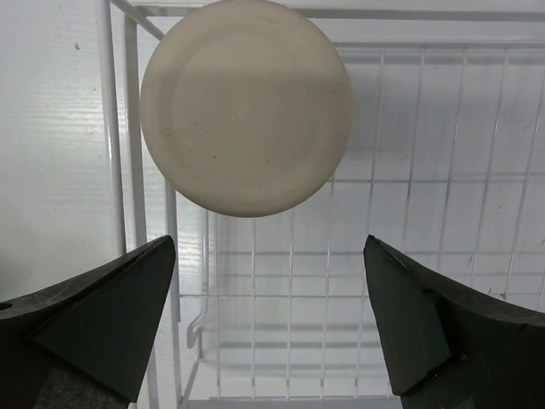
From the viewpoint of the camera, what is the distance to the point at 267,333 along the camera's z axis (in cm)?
30.6

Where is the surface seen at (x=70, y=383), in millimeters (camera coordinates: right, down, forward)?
(-47, 41, 81)

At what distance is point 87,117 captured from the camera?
26.5 cm

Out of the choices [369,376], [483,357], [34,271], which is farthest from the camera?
[369,376]

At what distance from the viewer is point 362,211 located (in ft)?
0.922

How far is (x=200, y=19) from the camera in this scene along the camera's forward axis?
92 millimetres

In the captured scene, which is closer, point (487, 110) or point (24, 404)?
point (24, 404)

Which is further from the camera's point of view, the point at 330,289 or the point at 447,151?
the point at 330,289

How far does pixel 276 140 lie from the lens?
9.6cm

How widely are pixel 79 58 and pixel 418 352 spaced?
28.4 cm

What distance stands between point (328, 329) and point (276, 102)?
0.256 meters

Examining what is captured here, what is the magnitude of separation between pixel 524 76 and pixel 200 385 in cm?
37.0

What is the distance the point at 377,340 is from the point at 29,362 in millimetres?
292

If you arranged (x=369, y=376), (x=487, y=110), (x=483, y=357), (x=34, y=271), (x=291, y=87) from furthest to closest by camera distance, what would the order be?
(x=369, y=376) > (x=34, y=271) > (x=487, y=110) > (x=291, y=87) > (x=483, y=357)

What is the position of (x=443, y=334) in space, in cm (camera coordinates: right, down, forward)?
(3.7, 2.8, 7.5)

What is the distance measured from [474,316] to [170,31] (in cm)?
10.0

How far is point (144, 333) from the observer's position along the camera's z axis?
121 mm

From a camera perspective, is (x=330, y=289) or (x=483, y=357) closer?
(x=483, y=357)

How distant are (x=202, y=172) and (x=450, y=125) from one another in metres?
0.234

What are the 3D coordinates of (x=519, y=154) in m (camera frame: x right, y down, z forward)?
(0.195, -0.040, 0.269)

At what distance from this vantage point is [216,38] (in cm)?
9.2

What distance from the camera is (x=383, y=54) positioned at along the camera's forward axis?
253 millimetres

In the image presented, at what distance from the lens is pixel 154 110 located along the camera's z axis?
97mm
